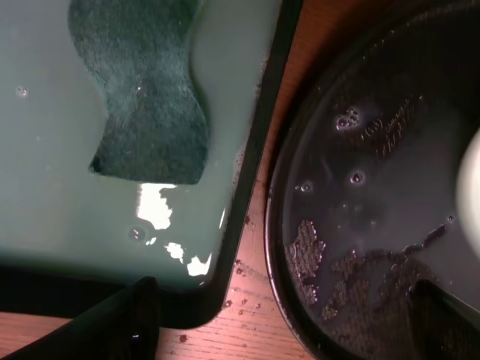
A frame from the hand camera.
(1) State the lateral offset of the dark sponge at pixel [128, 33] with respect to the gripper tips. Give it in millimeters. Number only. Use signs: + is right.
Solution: -88
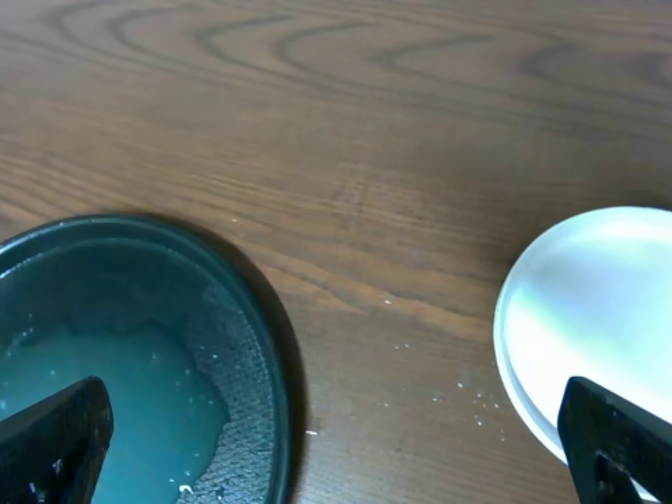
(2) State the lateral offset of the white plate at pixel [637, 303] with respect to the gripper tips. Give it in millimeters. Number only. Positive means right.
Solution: 217
